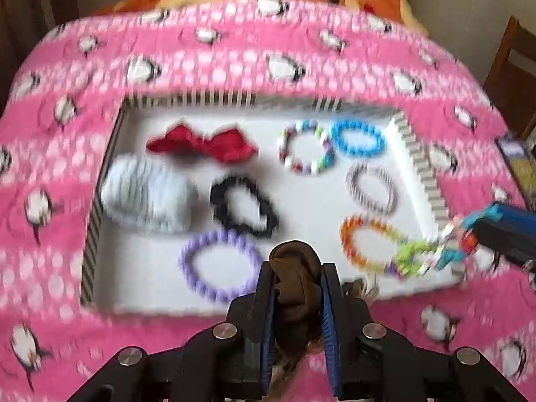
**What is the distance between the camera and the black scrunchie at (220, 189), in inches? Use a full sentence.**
Seen from the camera, the black scrunchie at (220, 189) lies at a depth of 11.0 in.

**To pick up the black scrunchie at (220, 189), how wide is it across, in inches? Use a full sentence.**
The real width of the black scrunchie at (220, 189) is roughly 2.6 in.

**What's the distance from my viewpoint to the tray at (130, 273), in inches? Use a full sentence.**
The tray at (130, 273) is at a depth of 9.1 in.

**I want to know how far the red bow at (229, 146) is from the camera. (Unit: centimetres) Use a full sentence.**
Seen from the camera, the red bow at (229, 146) lies at a depth of 28.7 cm.

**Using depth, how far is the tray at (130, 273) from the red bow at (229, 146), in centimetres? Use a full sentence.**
The red bow at (229, 146) lies at a distance from the tray at (130, 273) of about 14.7 cm.

